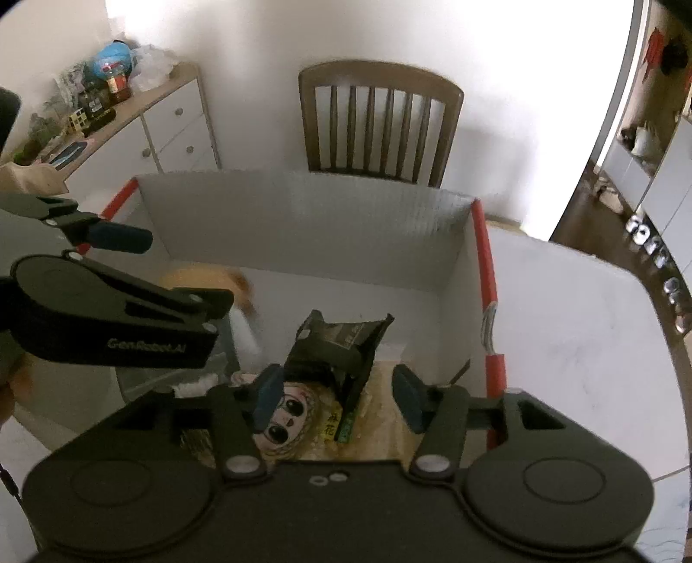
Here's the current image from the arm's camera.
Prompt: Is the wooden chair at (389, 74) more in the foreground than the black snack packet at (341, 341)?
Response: No

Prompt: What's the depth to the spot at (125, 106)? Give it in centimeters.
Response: ~63.4 cm

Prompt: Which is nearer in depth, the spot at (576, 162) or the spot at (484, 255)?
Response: The spot at (484, 255)

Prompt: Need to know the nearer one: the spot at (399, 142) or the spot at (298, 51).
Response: The spot at (298, 51)

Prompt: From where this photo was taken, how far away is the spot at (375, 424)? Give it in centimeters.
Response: ~18.4 cm

